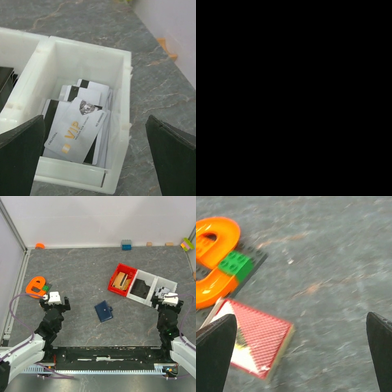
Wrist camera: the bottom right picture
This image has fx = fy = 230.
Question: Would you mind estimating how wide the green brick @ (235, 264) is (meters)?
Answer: 0.036 m

